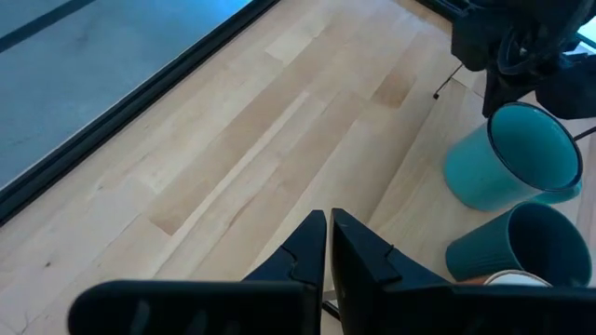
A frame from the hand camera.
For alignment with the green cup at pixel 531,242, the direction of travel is right.
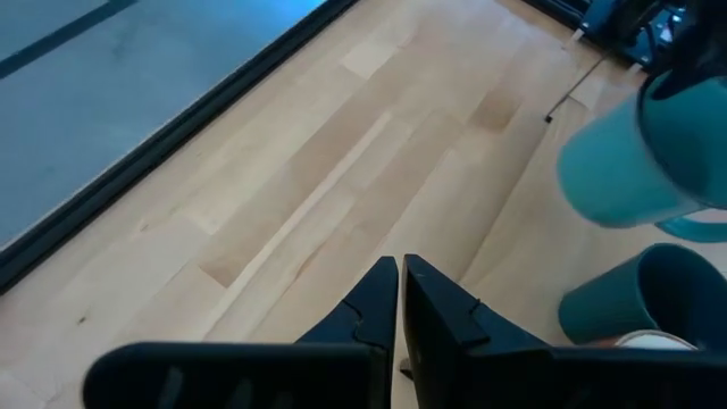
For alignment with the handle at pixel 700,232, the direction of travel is right.
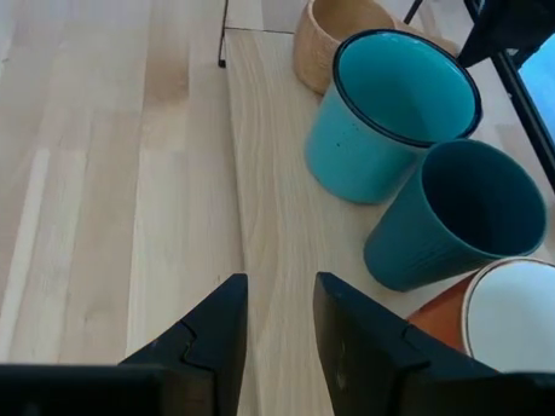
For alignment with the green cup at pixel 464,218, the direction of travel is right.
